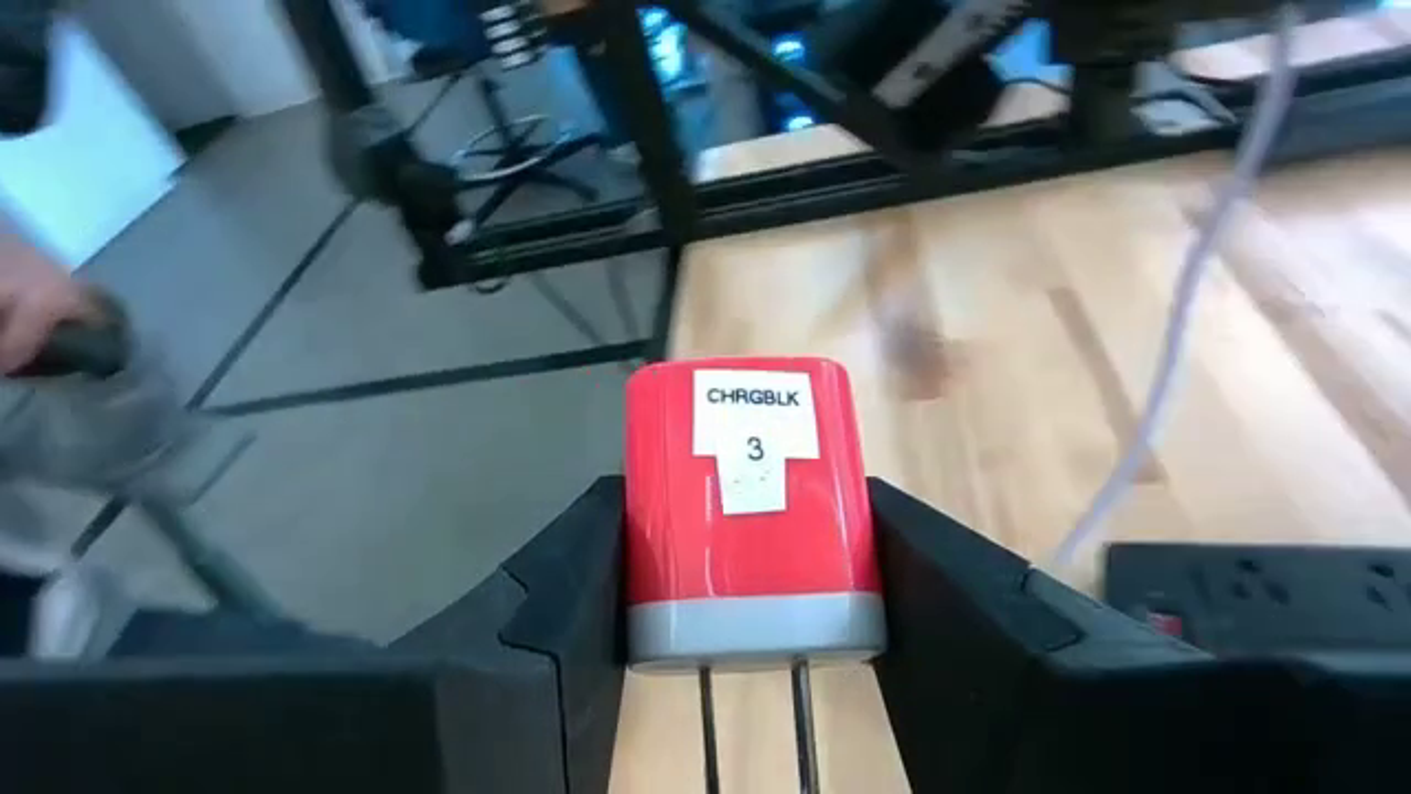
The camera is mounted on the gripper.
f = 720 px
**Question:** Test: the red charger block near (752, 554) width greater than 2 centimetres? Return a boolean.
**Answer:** true

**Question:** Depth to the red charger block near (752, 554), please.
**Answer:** 8.7 centimetres

